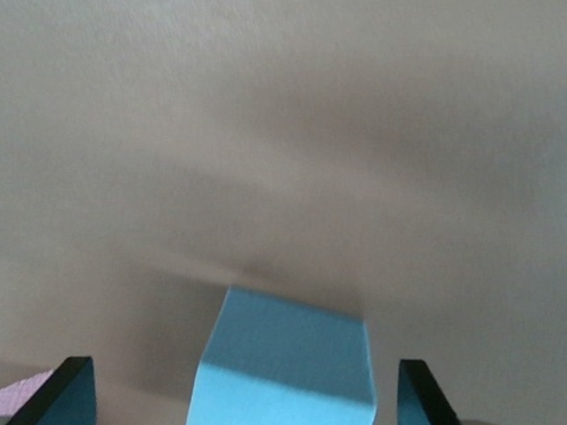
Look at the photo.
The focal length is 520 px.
**Question:** Fingertips: closer than 1.2 in to the light blue block at (x=281, y=413)?
**Answer:** yes

